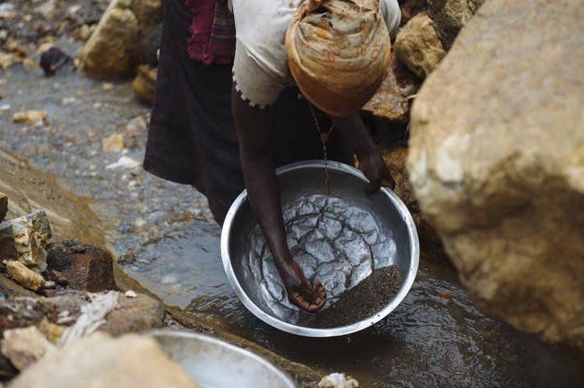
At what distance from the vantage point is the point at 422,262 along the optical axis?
12.5ft

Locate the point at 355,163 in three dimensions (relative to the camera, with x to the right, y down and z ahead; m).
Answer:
(0.38, -0.18, 4.06)

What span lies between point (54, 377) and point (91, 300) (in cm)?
87

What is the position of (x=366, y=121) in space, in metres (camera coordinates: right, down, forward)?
(0.45, -0.44, 4.12)

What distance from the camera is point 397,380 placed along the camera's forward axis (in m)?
2.87

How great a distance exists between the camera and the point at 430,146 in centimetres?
171

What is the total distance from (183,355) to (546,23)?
4.52 feet

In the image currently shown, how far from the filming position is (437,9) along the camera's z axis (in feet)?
10.4

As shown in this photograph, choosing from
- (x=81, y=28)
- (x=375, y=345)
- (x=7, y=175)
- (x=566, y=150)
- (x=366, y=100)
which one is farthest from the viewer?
(x=81, y=28)

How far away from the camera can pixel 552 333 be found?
1.85 meters

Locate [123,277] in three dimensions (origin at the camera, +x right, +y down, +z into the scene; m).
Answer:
(-0.92, 0.46, 3.67)

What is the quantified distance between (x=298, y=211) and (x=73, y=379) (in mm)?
2032

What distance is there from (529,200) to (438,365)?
1519 millimetres

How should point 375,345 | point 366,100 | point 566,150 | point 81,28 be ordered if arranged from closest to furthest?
1. point 566,150
2. point 366,100
3. point 375,345
4. point 81,28

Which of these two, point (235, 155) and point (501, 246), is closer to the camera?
point (501, 246)

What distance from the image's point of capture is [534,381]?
9.14ft

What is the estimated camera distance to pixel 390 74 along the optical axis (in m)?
4.04

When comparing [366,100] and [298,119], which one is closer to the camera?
[366,100]

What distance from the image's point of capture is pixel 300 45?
85.3 inches

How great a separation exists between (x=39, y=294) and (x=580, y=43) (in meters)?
2.19

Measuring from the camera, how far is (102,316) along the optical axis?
212 cm

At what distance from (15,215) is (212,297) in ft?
3.66
